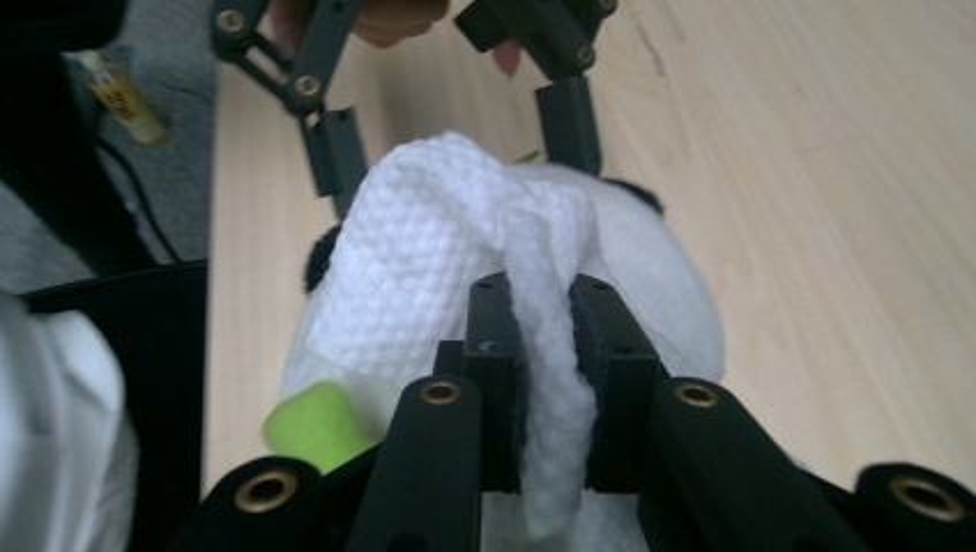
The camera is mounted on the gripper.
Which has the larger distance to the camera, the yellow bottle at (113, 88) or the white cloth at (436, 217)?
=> The yellow bottle.
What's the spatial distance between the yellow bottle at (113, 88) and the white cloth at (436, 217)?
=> 111.7 centimeters.
